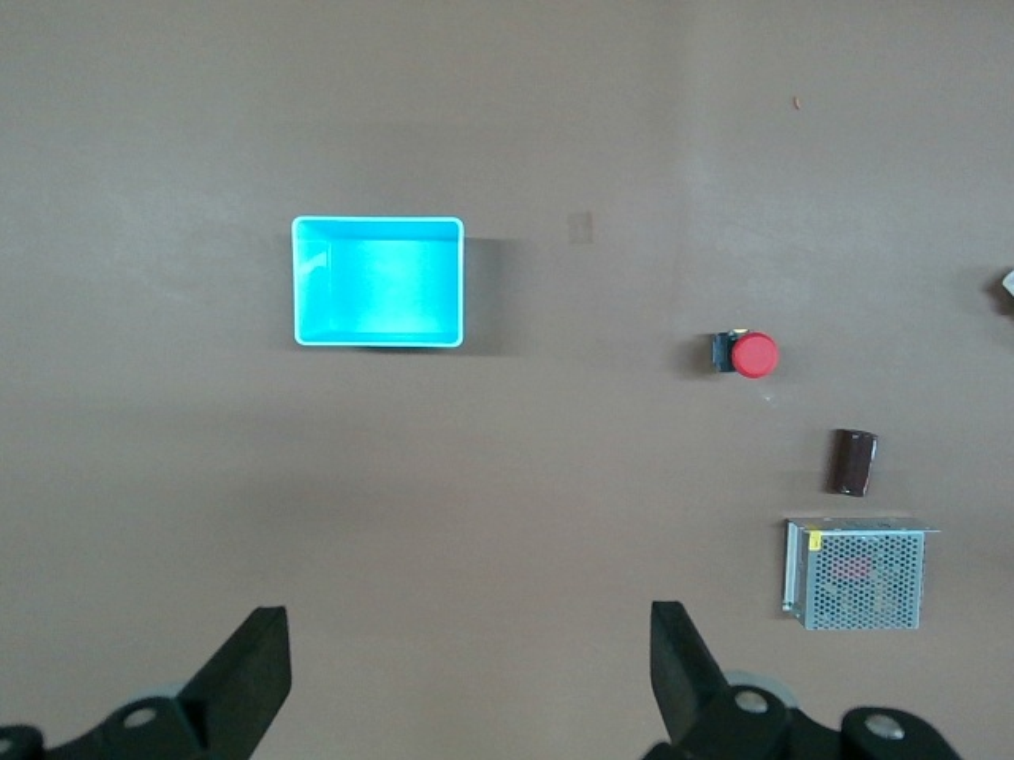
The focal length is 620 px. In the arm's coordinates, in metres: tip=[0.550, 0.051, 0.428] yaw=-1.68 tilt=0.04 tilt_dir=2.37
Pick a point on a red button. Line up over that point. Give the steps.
Red button: pixel (754, 352)
Going straight down, the gripper lands at: (512, 397)
Offset right in the image ≈ 0.205 m
Offset up in the image ≈ 0.046 m
Image right, in the arm's axes = (cos(yaw), sin(yaw)) = (cos(-1.68), sin(-1.68)) = (-0.109, -0.994)
Image up, in the arm's axes = (-sin(yaw), cos(yaw)) = (0.994, -0.109)
Move = offset right × image right + offset up × image up = 0.205 × (-0.109, -0.994) + 0.046 × (0.994, -0.109) = (0.023, -0.209) m
New position = tip + move = (0.550, 0.051) + (0.023, -0.209) = (0.573, -0.158) m
Distance to move = √(0.023² + (-0.209)²) = 0.210 m
Lined up to begin with (within 0.02 m)? 0.210 ≥ 0.02, so no
